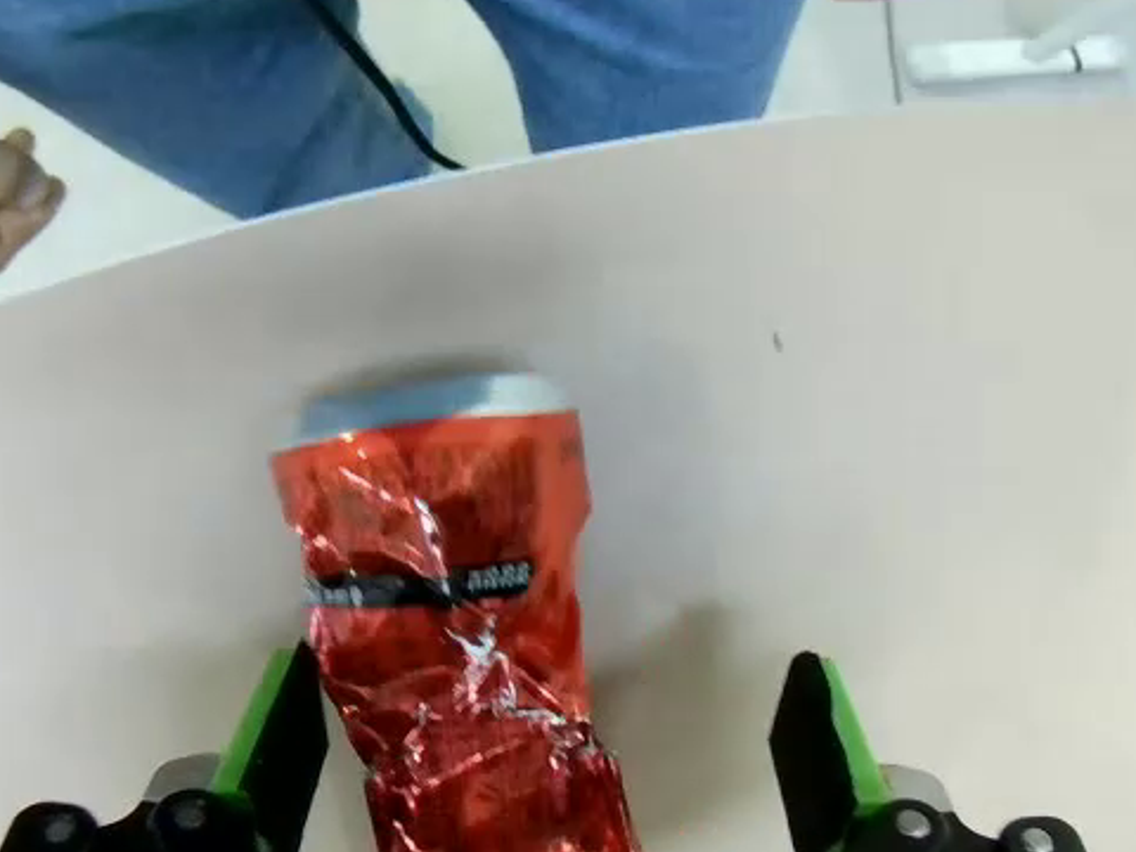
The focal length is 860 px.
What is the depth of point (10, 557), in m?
0.162
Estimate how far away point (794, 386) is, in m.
0.168
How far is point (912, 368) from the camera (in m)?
0.169
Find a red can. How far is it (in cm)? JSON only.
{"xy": [434, 498], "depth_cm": 12.0}
